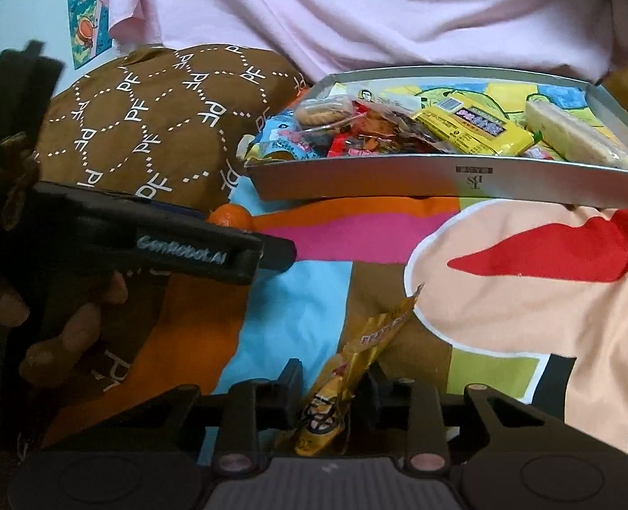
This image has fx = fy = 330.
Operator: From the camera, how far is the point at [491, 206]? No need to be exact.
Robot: Around 190 mm
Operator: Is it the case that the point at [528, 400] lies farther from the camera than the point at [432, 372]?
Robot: Nope
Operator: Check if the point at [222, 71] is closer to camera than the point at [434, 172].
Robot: Nope
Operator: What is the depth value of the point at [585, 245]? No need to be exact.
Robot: Around 151 mm
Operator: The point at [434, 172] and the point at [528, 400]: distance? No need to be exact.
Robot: Around 146 mm
